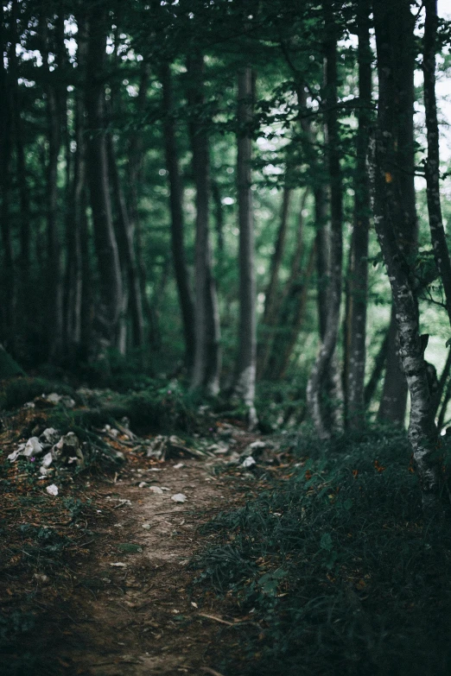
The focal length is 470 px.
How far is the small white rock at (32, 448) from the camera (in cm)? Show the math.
Edge pixels: (32, 436), (32, 456)
True span: about 21.1 cm
Apparent span = 456 - 436 = 20 px
Distance from the camera = focal length * true span / apparent span = 470 * 21.1 / 20 = 495.9 cm
